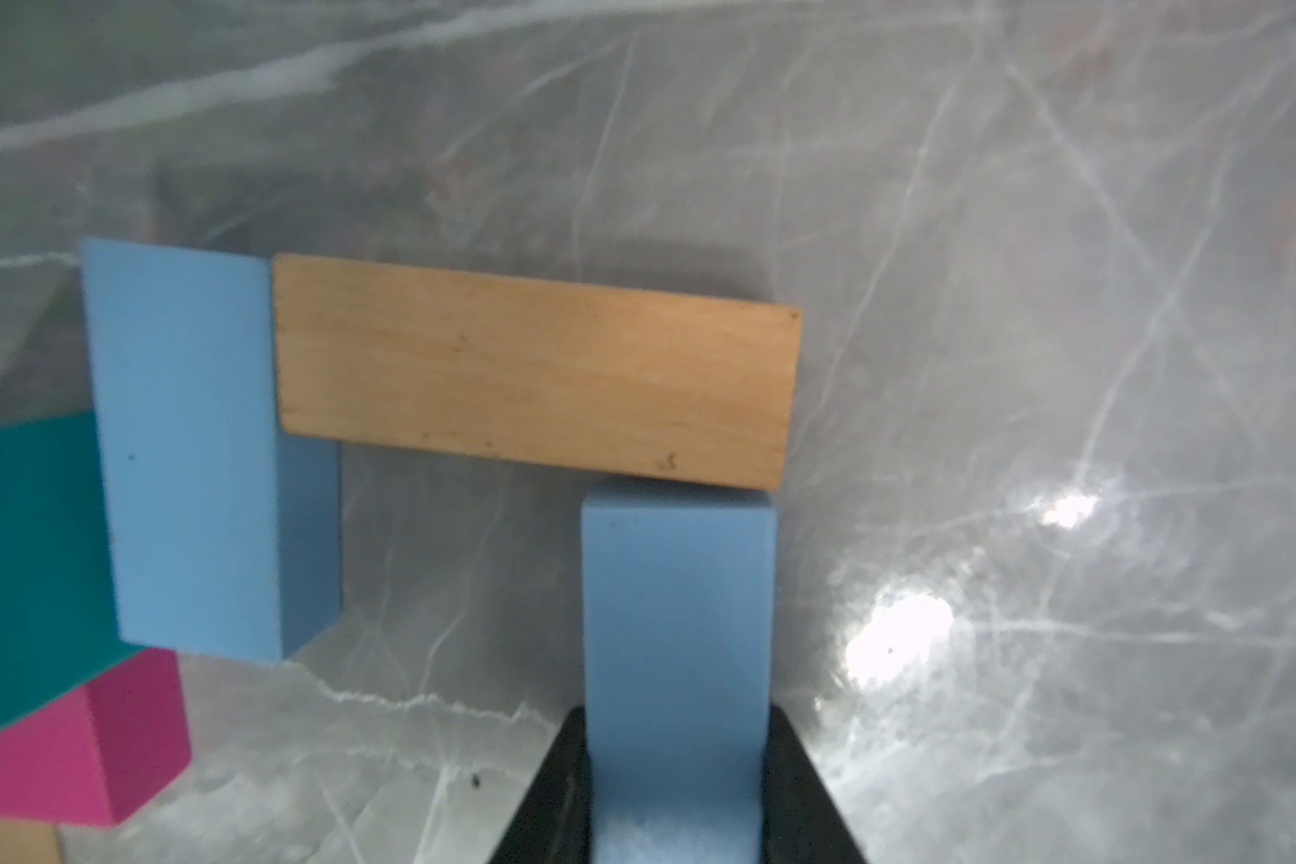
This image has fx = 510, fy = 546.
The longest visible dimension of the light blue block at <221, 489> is 59 millimetres.
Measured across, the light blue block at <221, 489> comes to 29 millimetres.
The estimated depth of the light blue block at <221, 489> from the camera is 78 millimetres.
